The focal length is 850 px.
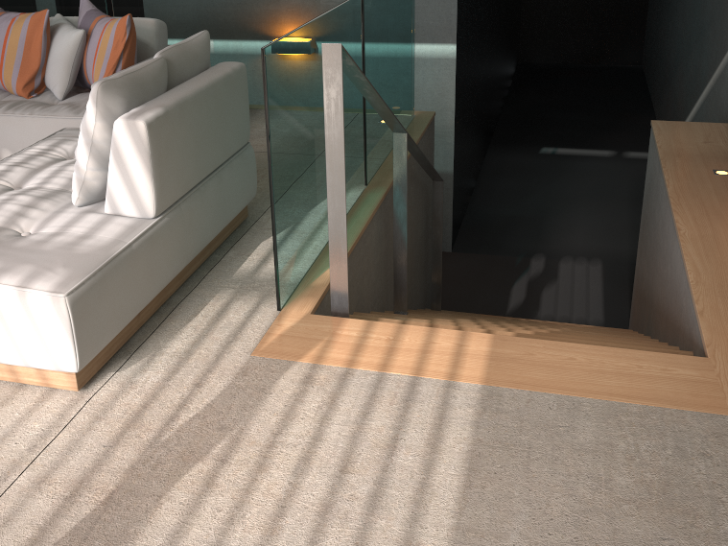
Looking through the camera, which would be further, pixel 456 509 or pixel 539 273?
pixel 539 273

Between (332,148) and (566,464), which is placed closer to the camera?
(566,464)

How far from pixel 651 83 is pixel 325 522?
10.9 meters

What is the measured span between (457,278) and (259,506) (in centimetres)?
468

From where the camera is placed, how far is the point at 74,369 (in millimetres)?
2588

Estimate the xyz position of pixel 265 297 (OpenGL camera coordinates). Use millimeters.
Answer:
(-380, -95, -3256)

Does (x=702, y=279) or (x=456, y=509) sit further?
(x=702, y=279)

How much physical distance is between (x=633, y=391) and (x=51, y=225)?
6.62ft

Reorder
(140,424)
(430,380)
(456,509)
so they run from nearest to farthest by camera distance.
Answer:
(456,509) → (140,424) → (430,380)

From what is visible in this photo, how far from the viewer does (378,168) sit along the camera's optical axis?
15.1 feet

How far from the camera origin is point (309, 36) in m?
3.18

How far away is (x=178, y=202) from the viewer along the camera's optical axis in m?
3.16

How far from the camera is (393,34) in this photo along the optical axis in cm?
467

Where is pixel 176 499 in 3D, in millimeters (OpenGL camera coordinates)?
(-490, -590, -2242)

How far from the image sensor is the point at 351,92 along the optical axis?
3.88 meters

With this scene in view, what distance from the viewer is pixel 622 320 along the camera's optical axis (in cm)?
613

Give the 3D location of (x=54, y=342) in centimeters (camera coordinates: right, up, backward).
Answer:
(-94, -21, -255)

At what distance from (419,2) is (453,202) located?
166 centimetres

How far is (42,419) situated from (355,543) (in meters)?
1.07

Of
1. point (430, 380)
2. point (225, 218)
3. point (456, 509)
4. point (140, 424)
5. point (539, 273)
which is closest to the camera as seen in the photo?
point (456, 509)

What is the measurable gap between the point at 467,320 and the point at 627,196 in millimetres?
4484

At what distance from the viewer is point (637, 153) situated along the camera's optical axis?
951cm

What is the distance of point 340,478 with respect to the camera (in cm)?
231
